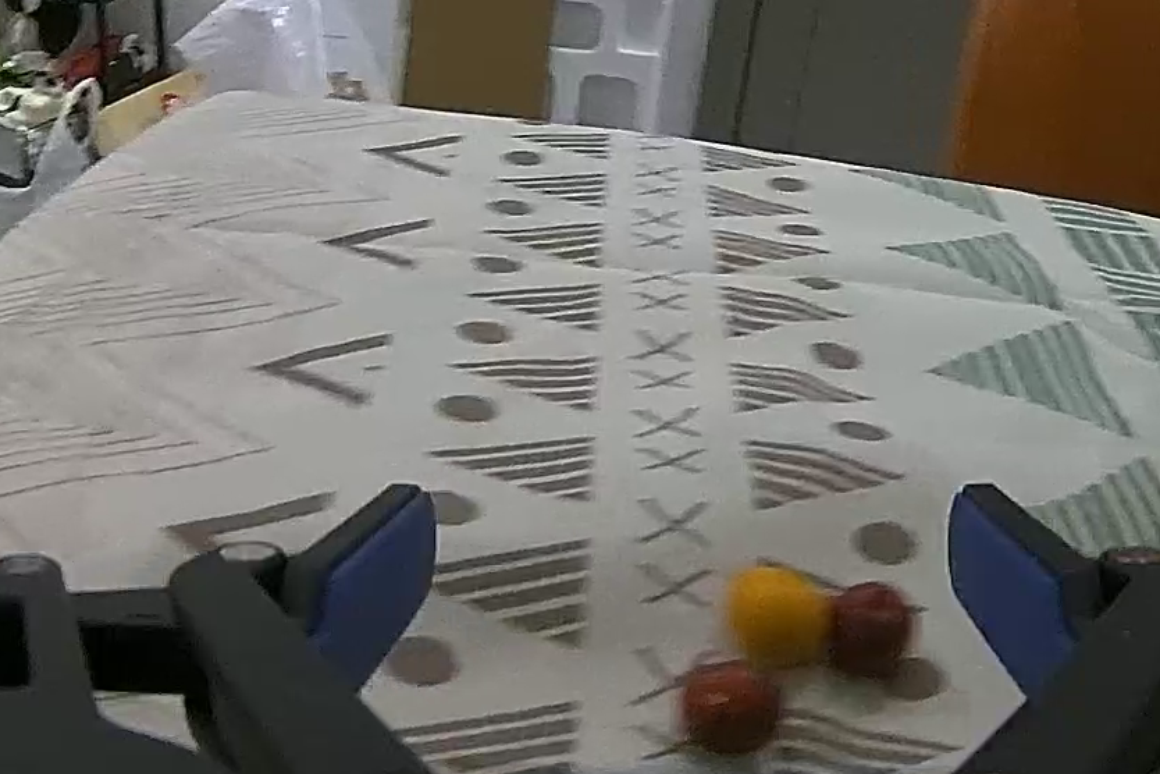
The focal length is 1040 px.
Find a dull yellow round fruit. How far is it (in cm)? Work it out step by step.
Location: (779, 617)
Edge pixels: (725, 615), (831, 615)
Span in the image = 831 - 725 = 106 px
Physical span ≈ 2.7 cm
Depth = focal length × physical span / span in the image = 1040 × 2.7 / 106 = 26.5 cm
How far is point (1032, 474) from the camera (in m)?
0.33
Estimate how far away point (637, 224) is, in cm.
44.4
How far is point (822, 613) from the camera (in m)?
0.25
